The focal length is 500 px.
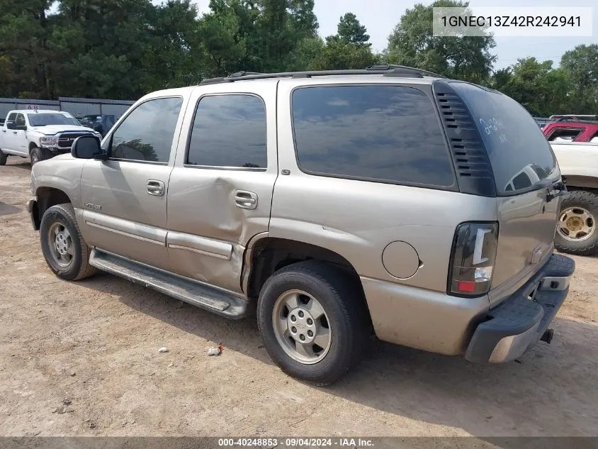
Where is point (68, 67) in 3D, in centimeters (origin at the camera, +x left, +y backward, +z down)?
(1412, -3051, -963)

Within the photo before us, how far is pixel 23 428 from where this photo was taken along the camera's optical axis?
2829mm

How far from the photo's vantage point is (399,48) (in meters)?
53.7

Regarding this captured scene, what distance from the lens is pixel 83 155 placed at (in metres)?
4.32

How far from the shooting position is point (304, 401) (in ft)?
10.3

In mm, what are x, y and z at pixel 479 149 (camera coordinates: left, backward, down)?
(-954, -2634, -397)

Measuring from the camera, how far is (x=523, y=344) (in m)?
2.73

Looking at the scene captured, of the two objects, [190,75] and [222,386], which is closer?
[222,386]

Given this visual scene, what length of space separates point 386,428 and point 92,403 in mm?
1795

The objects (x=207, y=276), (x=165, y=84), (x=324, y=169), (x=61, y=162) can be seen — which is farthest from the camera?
(x=165, y=84)

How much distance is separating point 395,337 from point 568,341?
1.98 meters

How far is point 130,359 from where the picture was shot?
3.62m

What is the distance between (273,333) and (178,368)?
745mm

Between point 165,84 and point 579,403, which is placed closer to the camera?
point 579,403

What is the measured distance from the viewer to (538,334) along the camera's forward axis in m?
2.93

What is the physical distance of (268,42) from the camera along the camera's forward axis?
44.8m

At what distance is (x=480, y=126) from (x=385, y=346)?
6.26ft

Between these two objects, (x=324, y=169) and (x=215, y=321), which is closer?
(x=324, y=169)

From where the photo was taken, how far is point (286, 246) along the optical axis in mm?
3361

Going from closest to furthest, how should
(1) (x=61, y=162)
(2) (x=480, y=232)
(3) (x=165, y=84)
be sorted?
(2) (x=480, y=232)
(1) (x=61, y=162)
(3) (x=165, y=84)

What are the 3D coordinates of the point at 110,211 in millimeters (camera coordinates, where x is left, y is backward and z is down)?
(1654, -4364, -111)

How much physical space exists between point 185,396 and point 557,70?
2914 inches

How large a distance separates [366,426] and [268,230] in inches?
52.0
